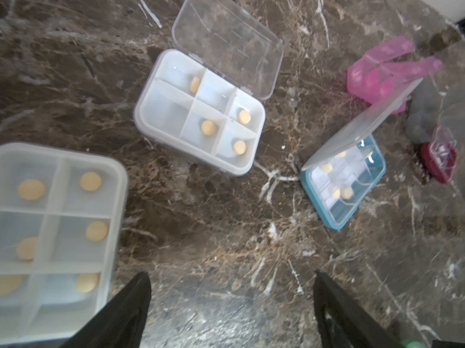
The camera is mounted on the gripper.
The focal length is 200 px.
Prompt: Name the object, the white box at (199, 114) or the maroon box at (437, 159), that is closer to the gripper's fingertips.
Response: the white box

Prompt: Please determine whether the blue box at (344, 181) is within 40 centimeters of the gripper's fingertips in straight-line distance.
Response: yes

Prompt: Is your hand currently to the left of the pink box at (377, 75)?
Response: yes

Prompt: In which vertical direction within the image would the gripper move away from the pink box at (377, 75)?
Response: down

